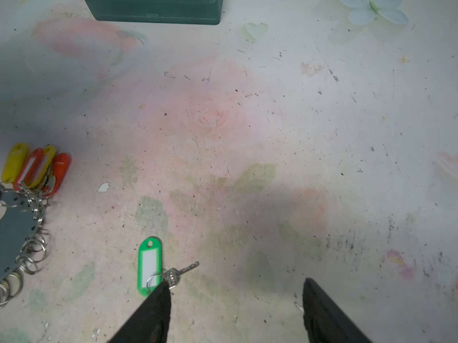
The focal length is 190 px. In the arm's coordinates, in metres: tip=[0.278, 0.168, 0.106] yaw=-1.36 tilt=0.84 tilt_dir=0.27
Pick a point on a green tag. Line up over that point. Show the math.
Green tag: pixel (149, 266)
Where the gripper would land: (238, 275)
Gap right in the picture ≈ -0.084 m
Gap up in the picture ≈ 0.008 m
Picture right, in the arm's axes = (cos(yaw), sin(yaw)) = (cos(-1.36), sin(-1.36)) = (0.209, -0.978)
Picture up, in the arm's axes = (-sin(yaw), cos(yaw)) = (0.978, 0.209)
Move = gap right × picture right + gap up × picture up = -0.084 × (0.209, -0.978) + 0.008 × (0.978, 0.209) = (-0.010, 0.084) m
New position = tip + move = (0.278, 0.168) + (-0.010, 0.084) = (0.268, 0.252) m
Distance to move = √((-0.010)² + 0.084²) = 0.085 m
Lined up to begin with (within 0.02 m)? 0.085 ≥ 0.02, so no
